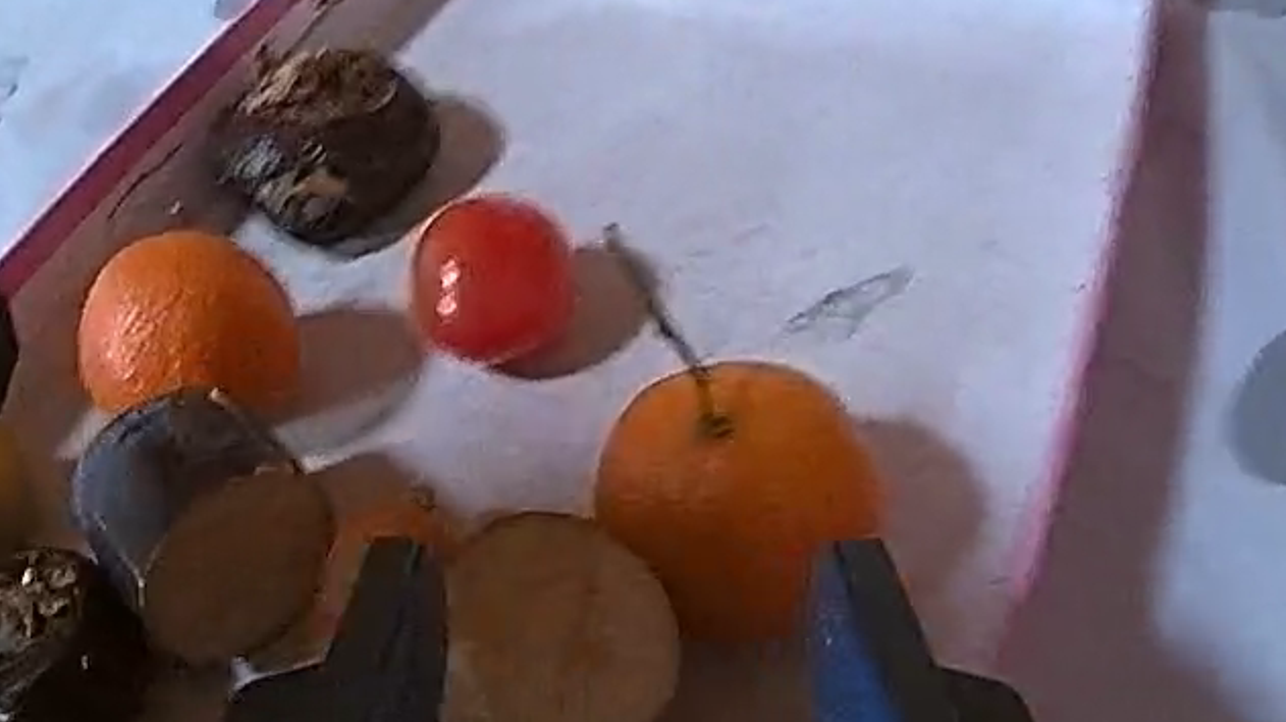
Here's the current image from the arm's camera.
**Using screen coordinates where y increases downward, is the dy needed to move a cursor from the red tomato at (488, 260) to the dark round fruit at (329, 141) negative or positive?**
Negative.

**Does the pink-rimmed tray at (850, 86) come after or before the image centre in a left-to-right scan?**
After.

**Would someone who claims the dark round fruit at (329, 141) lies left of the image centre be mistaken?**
No.

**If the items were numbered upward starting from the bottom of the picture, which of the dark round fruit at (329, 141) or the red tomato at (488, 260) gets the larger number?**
The dark round fruit.

